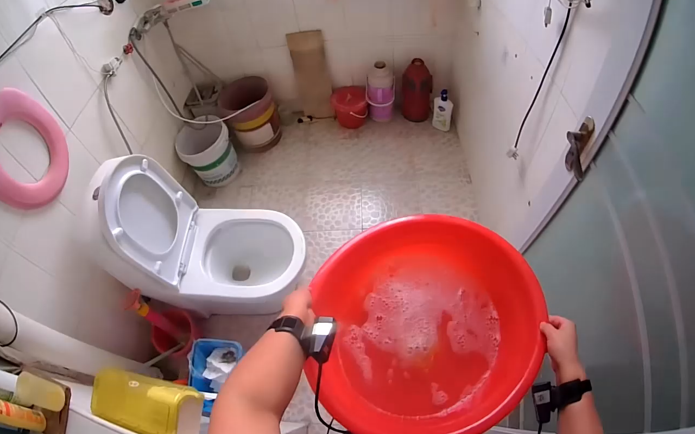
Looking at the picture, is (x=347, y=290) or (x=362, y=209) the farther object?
(x=362, y=209)

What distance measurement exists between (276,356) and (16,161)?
1.000 m

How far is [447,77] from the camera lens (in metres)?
1.738

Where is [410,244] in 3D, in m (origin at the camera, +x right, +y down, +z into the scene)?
(0.143, 0.064, 0.751)

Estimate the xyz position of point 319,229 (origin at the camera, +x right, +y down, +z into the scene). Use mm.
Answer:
(-136, 61, 1647)

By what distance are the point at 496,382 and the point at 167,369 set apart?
1.465 meters

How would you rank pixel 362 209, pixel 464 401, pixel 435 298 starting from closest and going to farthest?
pixel 464 401 < pixel 435 298 < pixel 362 209

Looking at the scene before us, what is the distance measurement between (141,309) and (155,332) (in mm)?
236

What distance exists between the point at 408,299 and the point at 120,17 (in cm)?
165.2

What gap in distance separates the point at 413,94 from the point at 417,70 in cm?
14.3

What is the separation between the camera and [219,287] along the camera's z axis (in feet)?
3.826

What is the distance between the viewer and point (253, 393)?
0.327 metres

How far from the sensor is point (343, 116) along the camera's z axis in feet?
6.325

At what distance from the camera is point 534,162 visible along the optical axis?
0.995 m

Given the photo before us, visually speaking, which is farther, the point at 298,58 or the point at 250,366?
the point at 298,58

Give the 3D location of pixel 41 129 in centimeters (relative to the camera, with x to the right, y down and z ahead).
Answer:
(-95.2, -27.2, 68.8)

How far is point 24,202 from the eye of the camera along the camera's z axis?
660mm

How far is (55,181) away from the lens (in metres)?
0.788

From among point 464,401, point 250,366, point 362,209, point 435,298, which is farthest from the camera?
point 362,209

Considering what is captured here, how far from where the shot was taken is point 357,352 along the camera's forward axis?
66.7 centimetres

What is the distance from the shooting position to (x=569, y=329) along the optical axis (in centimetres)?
46.4

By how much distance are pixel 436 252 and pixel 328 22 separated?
1423 mm

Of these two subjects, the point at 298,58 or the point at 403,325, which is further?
the point at 298,58
